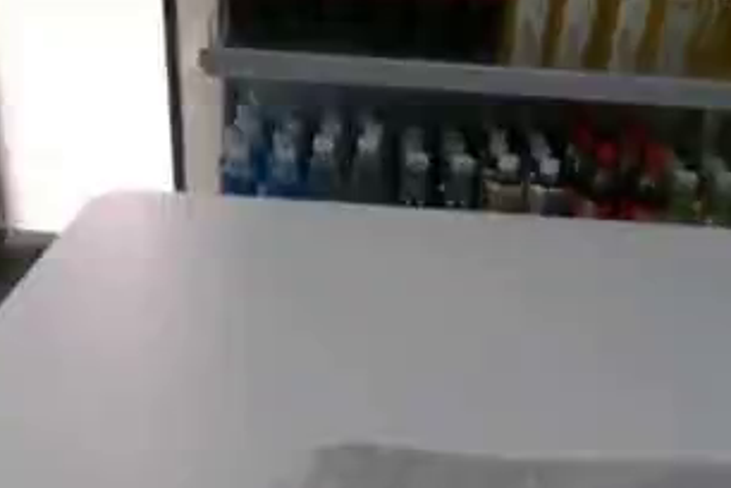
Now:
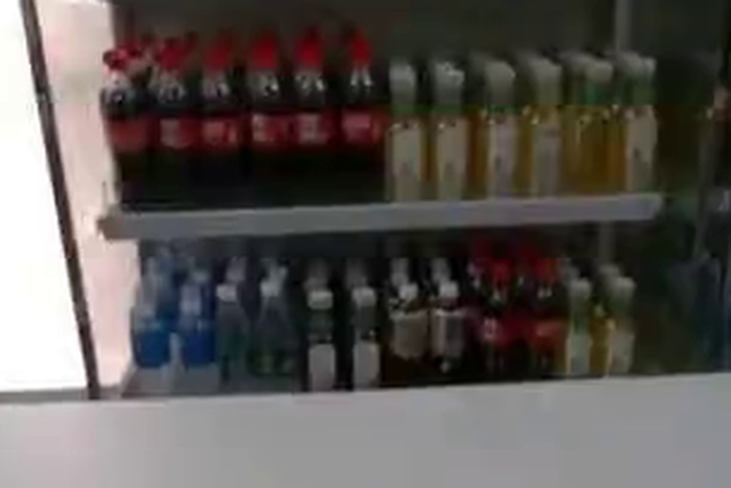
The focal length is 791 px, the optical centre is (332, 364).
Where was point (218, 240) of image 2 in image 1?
[318, 89]
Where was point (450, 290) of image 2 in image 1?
[551, 167]
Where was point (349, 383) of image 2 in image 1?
hidden
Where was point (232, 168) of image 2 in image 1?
[346, 10]
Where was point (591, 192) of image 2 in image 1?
[716, 76]
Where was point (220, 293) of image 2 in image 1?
[316, 143]
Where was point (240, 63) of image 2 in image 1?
out of view
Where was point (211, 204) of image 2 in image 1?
[320, 47]
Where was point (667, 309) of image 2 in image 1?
out of view
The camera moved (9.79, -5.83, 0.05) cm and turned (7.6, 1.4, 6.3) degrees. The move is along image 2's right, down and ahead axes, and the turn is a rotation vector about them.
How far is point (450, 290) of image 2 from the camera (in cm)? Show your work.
Same point in image 1: (551, 167)
Lens distortion: small
Corrected for the turn = (551, 167) rotated by (-7.6, -1.4, -6.3) degrees = (509, 255)
Disparity in x = 509 - 450 = 59 px
Pixels from centre = 509 - 332 = 177 px
Depth = (focal length * move right - pixels from centre * move ahead) / disparity = (791 * 9.79 - 177 * 0.05) / 59 = (7743.89 - 8.85) / 59 = 7735.04 / 59 = 131.1 cm
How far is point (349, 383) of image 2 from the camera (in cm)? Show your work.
Same point in image 1: hidden, so can't triangulate
Depth: about 137.6 cm
